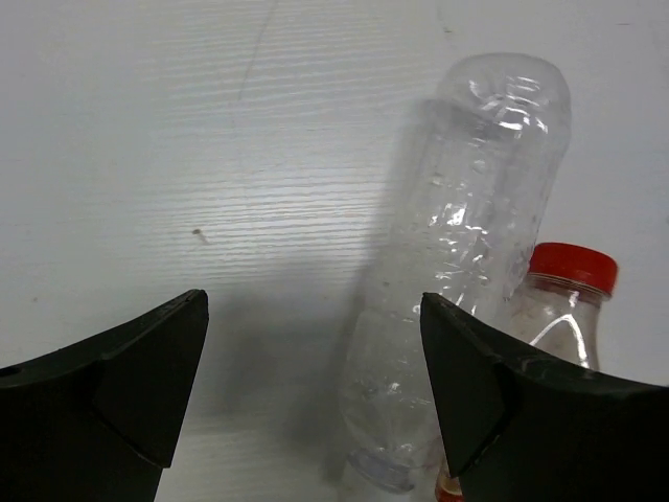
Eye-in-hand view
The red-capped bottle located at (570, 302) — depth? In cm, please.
Approximately 18.9 cm.
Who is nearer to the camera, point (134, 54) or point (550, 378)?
Point (550, 378).
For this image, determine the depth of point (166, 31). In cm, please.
Approximately 21.0 cm.
